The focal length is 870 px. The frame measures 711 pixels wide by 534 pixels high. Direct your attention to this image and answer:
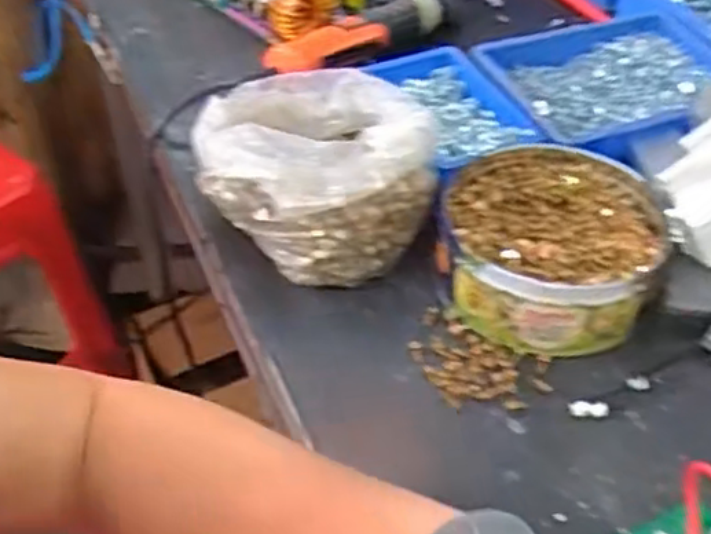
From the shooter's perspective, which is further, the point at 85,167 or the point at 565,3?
the point at 85,167

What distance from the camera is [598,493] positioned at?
19.26 inches

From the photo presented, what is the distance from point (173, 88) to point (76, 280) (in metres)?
0.469

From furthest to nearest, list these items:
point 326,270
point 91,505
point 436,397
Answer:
1. point 326,270
2. point 436,397
3. point 91,505

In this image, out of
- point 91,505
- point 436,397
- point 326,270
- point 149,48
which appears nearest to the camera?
point 91,505

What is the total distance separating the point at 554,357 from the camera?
0.557 metres

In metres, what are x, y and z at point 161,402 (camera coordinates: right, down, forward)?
(-0.088, 0.062, 0.402)

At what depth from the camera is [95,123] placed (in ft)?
4.677

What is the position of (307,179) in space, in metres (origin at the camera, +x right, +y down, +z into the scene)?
(-0.031, -0.057, 0.572)

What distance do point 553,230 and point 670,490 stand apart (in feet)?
0.637

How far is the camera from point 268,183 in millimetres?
562

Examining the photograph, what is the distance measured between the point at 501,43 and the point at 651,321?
11.02 inches

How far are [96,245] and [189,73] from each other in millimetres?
857

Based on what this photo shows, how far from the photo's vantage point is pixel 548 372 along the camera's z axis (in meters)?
0.552

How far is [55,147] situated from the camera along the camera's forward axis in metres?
1.487

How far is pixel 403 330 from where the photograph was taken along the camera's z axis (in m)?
0.572

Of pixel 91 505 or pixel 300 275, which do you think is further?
pixel 300 275

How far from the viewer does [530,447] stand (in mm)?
507

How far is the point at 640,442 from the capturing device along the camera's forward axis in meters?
0.513

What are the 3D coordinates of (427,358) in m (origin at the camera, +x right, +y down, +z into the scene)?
(0.046, 0.058, 0.553)

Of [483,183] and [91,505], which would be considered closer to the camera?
[91,505]

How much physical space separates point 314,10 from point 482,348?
399 mm

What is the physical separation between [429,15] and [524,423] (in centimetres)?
46.8
